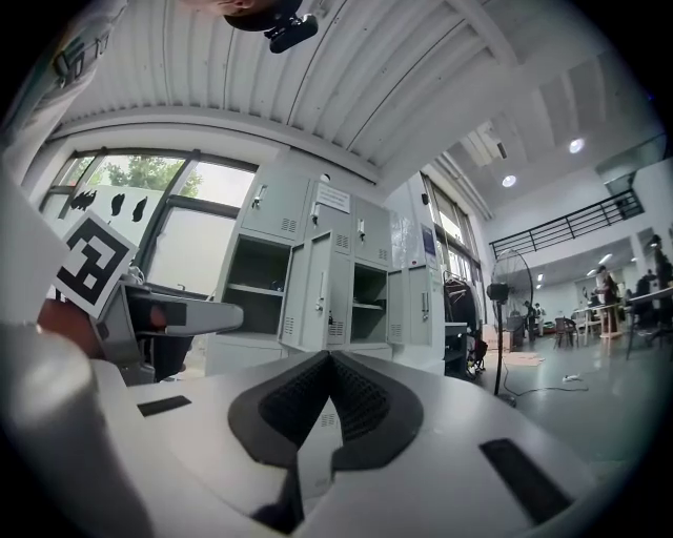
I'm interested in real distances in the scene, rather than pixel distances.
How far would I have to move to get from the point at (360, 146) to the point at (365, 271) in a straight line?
5.1 feet

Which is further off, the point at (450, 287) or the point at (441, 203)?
The point at (441, 203)

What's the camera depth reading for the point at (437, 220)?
10.2 feet

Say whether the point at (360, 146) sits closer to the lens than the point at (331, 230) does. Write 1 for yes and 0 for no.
0

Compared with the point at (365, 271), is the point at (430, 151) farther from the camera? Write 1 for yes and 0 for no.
1

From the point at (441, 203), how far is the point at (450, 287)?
9.8 feet

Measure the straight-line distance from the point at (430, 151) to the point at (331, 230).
5.2 feet

